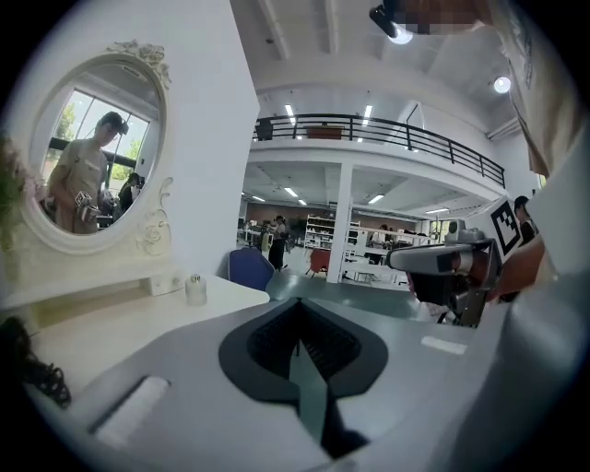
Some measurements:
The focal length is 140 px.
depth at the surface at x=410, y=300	1.866 m
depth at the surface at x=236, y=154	0.813 m
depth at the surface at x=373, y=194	3.860 m
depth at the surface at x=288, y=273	2.979 m
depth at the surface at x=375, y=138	2.309 m
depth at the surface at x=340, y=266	2.504 m
